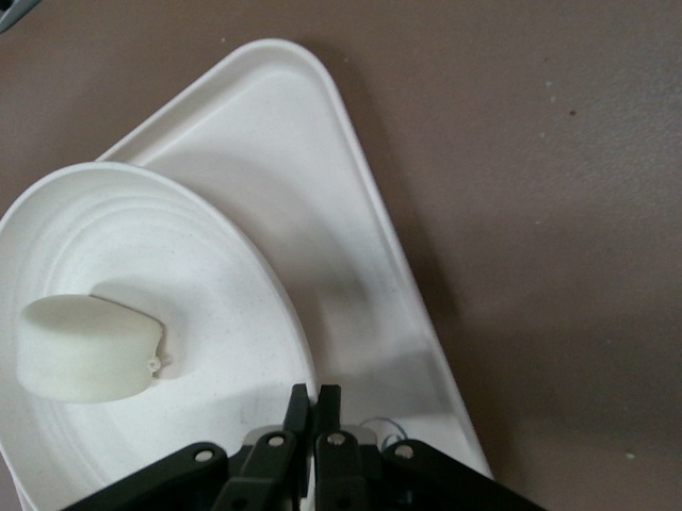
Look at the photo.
The surface at (499, 372) vs the surface at (331, 381): is the first one nearer the camera? yes
Depth to the plate at (182, 267), please. Write unknown for anything that's not in the picture. about 18.4 centimetres
How far off is the bun from whoever took this picture? Write unknown for anything that's not in the picture. about 17.0 centimetres
Tell me how far it is between the surface at (81, 260) and the surface at (330, 489). about 16.9 centimetres
